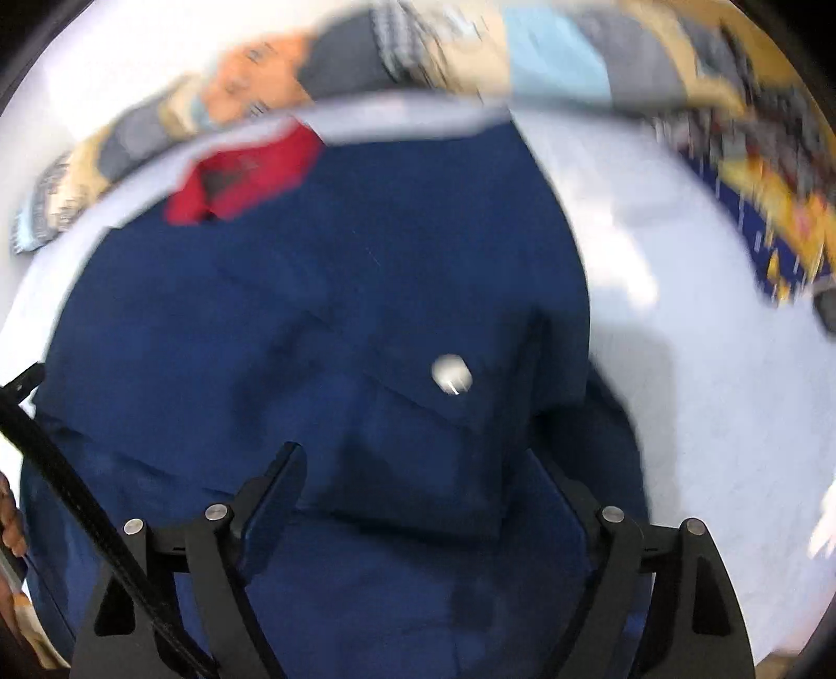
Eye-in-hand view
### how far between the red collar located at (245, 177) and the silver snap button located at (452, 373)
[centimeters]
27.8 centimeters

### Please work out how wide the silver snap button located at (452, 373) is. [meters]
0.015 meters

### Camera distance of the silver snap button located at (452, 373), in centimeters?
13.7 centimeters

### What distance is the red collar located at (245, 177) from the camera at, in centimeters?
24.7 centimeters

